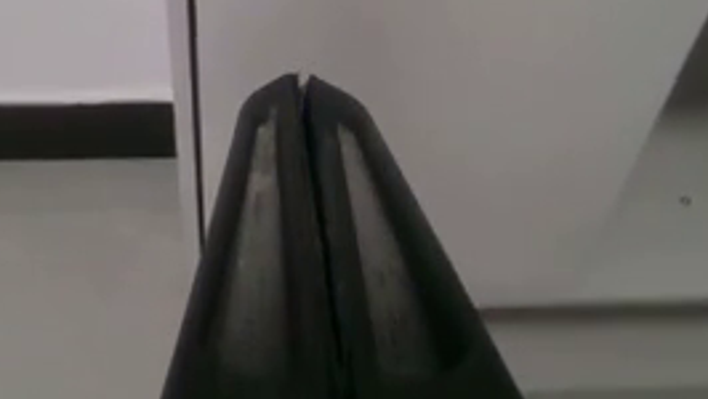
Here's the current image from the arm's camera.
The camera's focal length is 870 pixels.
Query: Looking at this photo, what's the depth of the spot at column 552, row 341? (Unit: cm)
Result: 60.7 cm
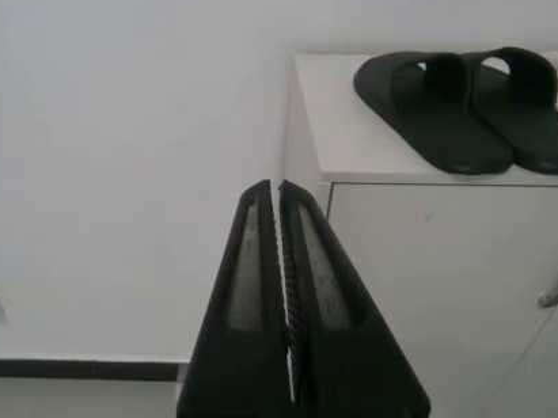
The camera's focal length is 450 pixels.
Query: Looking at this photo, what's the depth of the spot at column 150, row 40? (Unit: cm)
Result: 44.5 cm
